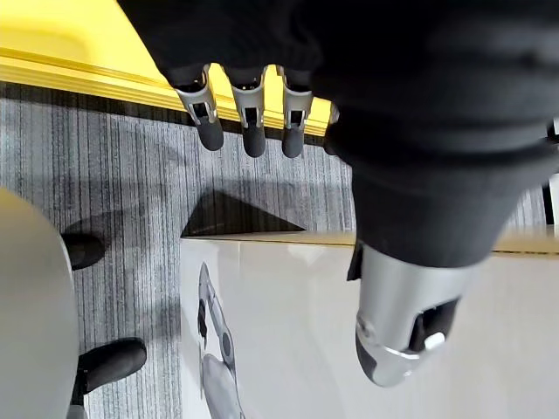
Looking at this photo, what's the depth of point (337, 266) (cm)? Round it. It's 18 centimeters away.
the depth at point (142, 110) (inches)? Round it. Maybe 22 inches.
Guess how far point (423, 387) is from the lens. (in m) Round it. The depth is 0.13 meters.
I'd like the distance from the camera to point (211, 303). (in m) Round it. The depth is 0.39 meters.
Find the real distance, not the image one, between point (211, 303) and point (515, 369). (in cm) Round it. That's roughly 36 centimeters.
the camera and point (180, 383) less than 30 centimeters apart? No.
